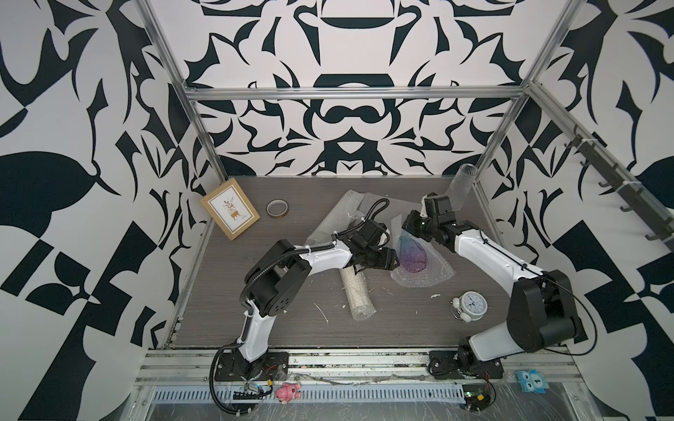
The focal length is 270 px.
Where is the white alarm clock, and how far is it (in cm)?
(471, 306), 82.6 cm
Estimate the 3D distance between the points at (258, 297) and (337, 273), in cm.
41.9
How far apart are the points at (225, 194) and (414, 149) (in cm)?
79.6
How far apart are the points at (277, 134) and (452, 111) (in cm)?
69.6
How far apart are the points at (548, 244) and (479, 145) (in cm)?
48.5
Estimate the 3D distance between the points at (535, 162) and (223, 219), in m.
1.114
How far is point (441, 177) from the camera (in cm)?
126.5
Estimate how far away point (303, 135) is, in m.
1.102
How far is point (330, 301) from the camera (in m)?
0.879
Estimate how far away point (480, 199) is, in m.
1.206
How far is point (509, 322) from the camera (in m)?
0.488
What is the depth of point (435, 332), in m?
0.820
